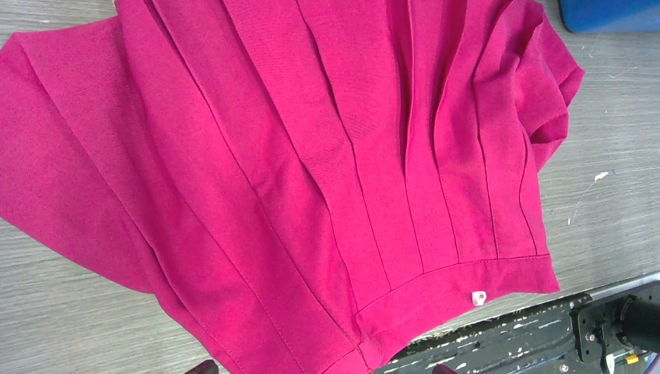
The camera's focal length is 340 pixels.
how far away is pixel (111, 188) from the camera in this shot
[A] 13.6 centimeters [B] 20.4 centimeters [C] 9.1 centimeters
[B]
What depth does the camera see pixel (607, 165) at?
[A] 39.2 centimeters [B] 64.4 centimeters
[A]
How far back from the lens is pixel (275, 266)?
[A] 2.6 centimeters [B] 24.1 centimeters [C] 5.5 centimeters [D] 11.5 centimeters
[B]
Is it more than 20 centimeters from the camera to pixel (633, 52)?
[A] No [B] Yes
[B]
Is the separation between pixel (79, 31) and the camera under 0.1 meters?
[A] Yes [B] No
[B]
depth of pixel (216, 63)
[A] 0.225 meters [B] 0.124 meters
[A]
